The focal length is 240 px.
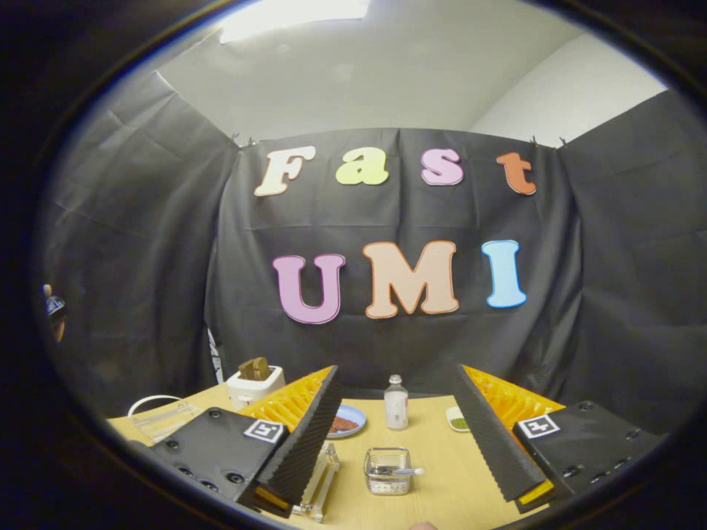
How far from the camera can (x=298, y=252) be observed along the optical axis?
1.057 meters

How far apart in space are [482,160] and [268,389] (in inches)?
56.31

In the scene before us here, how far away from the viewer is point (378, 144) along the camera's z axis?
1.150 m

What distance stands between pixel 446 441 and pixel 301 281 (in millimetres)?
860

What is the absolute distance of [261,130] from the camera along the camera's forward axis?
2065 millimetres

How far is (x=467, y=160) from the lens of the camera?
1.031 meters

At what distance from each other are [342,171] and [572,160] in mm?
1292

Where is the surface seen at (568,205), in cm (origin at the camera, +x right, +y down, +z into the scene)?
(104.5, -37.4, 81.5)

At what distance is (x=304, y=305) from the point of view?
0.993m

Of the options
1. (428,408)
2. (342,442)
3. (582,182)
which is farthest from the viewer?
(582,182)

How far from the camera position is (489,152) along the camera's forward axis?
102.3 centimetres

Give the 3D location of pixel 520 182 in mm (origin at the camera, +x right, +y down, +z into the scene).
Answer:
(827, -508, 955)

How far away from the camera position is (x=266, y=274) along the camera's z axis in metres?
1.064

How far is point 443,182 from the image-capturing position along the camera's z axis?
1.029m

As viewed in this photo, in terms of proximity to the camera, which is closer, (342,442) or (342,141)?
(342,442)

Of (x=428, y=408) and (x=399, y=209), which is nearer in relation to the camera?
(x=428, y=408)

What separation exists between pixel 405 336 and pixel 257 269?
74.3 cm

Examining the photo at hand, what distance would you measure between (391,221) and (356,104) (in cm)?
198.6

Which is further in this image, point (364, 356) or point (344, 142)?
point (344, 142)

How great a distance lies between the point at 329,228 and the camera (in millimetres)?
1058

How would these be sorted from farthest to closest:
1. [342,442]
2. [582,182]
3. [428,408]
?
1. [582,182]
2. [428,408]
3. [342,442]

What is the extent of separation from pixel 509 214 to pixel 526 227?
4.28 inches

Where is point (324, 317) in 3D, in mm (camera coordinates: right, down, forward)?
(-124, 244, 965)
